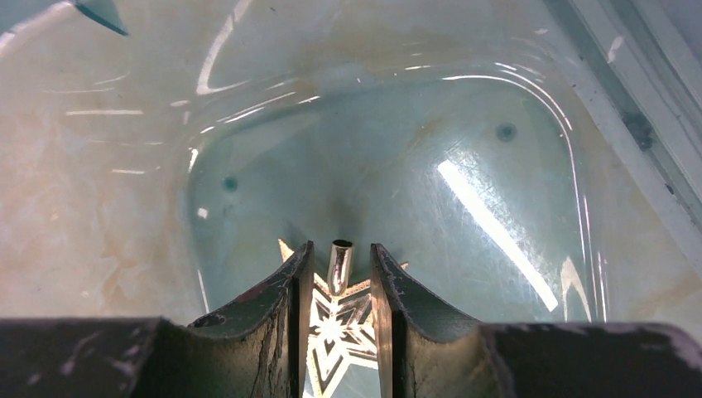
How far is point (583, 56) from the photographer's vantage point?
0.145 metres

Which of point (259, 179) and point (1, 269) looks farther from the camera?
point (1, 269)

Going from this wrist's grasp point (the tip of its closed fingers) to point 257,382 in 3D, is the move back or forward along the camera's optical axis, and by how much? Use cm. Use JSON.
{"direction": "back", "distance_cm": 9.1}

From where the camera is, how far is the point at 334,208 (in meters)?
0.169

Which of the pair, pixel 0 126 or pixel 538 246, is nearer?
pixel 538 246

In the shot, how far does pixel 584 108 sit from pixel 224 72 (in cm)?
15.8

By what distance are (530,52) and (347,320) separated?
144mm

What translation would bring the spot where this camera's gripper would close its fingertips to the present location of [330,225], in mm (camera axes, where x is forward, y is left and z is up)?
(22, 6, 9)

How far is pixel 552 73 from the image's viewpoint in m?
0.148

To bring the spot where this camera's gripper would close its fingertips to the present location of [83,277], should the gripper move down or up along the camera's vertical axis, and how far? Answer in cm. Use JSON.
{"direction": "down", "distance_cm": 2.1}

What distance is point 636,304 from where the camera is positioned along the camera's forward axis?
161 millimetres

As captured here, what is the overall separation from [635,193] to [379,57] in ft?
0.410

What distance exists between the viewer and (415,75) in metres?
0.154

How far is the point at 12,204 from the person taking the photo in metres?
0.190

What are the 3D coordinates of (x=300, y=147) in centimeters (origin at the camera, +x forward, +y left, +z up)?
(16.6, 2.4, 2.5)

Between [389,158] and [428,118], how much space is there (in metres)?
0.024

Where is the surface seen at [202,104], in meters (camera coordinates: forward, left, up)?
(0.168, 0.070, 0.045)

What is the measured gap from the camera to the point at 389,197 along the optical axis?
16.5cm

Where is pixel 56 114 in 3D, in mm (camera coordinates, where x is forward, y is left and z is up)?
(178, 148, 43)

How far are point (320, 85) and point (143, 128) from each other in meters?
0.090

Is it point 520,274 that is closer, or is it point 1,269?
point 520,274

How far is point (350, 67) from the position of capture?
6.18 inches

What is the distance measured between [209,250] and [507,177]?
14.7cm

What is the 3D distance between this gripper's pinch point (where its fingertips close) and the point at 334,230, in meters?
0.024

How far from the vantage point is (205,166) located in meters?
0.173
